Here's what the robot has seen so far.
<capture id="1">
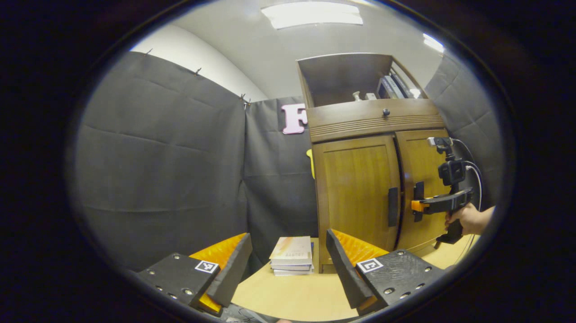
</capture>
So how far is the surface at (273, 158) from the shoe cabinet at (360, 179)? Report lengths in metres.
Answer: 0.891
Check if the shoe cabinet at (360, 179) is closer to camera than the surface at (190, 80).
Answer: yes
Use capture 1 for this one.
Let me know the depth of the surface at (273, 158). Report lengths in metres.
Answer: 1.264
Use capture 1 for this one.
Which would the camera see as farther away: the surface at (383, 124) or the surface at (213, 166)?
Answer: surface at (213, 166)
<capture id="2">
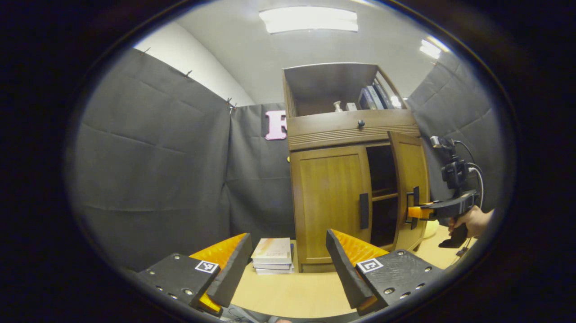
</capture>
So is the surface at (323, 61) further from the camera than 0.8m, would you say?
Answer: yes
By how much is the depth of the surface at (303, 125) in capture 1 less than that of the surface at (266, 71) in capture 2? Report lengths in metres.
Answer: 0.433
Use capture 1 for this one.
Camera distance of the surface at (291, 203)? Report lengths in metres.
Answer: 1.183
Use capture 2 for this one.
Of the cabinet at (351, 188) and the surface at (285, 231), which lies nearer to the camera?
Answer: cabinet at (351, 188)
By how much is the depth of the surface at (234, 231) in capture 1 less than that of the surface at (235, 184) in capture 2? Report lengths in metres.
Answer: 0.173
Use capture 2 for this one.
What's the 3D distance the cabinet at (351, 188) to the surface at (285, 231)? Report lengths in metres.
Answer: 0.890
